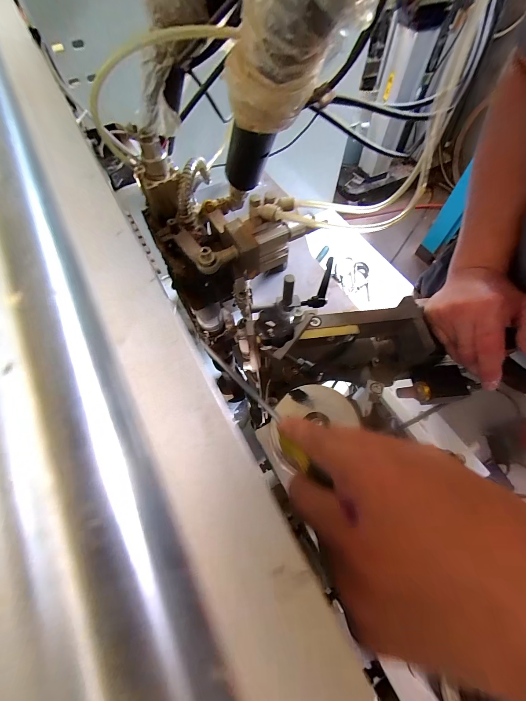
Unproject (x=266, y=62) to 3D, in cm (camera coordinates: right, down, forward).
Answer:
(0.2, -21.3, 20.7)

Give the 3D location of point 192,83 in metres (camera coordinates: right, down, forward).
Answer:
(-0.082, -0.314, 0.329)

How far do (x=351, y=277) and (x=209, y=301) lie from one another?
625 millimetres

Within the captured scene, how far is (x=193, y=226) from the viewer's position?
0.339m

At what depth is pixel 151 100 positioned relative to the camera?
0.316 metres

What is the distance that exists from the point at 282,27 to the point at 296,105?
0.159 feet

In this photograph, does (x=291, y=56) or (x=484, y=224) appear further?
(x=484, y=224)

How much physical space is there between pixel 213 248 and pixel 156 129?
0.171m

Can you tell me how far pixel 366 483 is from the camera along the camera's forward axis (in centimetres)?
12.8

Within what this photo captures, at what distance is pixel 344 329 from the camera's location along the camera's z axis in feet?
1.041

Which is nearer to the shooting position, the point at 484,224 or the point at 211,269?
the point at 211,269

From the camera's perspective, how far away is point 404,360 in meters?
0.354

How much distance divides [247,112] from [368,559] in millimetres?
322

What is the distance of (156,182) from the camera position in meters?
0.309

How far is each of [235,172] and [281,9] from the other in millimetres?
145

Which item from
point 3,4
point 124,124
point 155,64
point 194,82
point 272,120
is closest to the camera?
point 272,120

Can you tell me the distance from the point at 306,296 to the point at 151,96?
0.317 m

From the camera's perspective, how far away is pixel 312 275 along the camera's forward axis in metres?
0.474

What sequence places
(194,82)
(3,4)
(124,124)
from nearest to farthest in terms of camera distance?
(194,82) → (3,4) → (124,124)

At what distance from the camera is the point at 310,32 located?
0.189 m

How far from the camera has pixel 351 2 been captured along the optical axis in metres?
0.180

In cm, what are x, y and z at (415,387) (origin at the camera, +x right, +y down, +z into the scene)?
(18.0, 4.4, 33.1)

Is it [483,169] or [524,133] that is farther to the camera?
[483,169]
